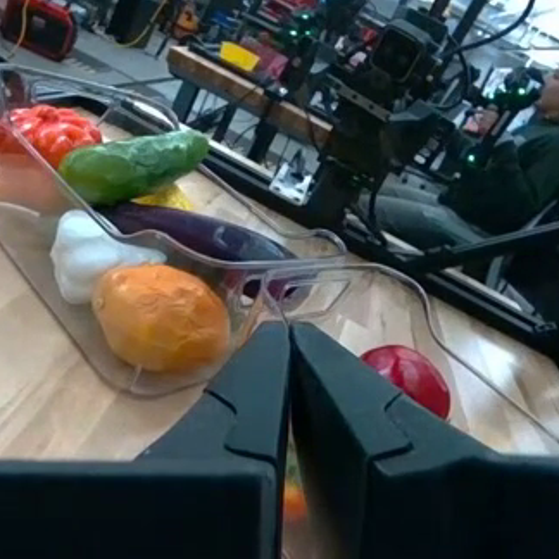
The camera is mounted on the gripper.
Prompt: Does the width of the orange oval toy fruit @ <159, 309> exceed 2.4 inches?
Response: yes

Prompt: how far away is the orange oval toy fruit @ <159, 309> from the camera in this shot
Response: approx. 12.6 inches

